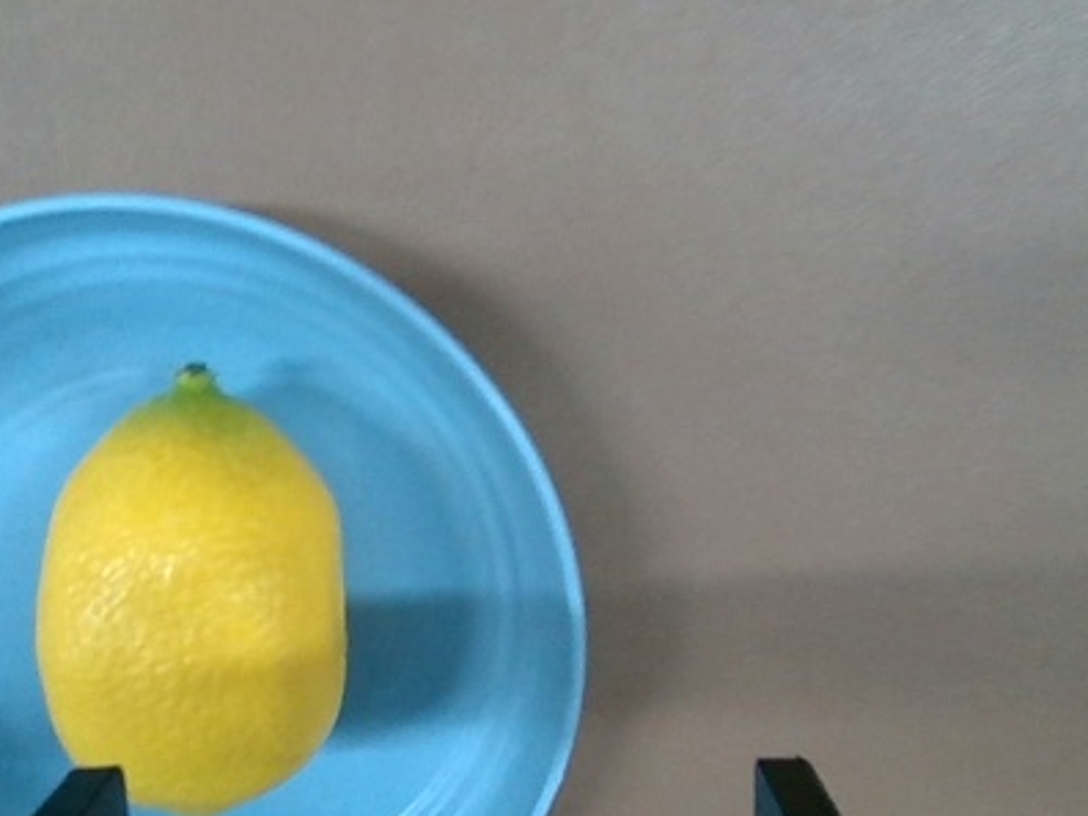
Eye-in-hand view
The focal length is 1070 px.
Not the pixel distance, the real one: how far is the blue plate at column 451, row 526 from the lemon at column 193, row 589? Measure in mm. 64 mm
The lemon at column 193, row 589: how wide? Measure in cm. 7.2 cm
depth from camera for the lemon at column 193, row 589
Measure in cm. 19.9 cm
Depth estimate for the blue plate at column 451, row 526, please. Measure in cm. 24.2 cm
